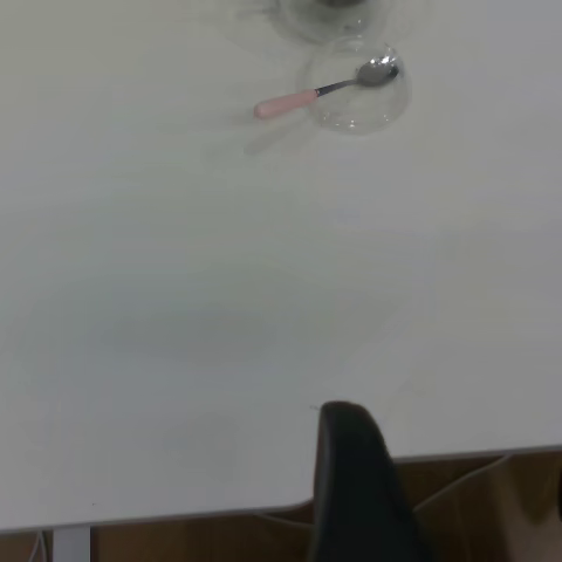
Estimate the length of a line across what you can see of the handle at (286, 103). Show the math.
Actual span ≈ 5.1 cm
Opposite edges: (255, 112), (317, 96)
Span in pixels = sqrt((317 - 255)^2 + (112 - 96)^2) = 64 px
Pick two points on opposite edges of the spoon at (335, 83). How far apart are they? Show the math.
Actual span ≈ 12.3 cm
Opposite edges: (255, 106), (397, 66)
Span in pixels = sqrt((397 - 255)^2 + (106 - 66)^2) = 148 px
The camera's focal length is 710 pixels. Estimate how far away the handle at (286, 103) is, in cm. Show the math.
Distance = focal length * actual span / span in pixels = 710 * 5.1 / 64 = 56.6 cm
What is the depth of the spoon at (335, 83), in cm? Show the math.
Distance = focal length * actual span / span in pixels = 710 * 12.3 / 148 = 59.0 cm
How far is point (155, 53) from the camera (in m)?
0.602
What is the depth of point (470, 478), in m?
1.221
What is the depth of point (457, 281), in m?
0.505
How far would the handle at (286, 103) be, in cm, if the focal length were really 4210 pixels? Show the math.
Distance = focal length * actual span / span in pixels = 4210 * 5.1 / 64 = 335.5 cm
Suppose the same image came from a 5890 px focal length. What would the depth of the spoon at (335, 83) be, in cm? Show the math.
Distance = focal length * actual span / span in pixels = 5890 * 12.3 / 148 = 489.5 cm
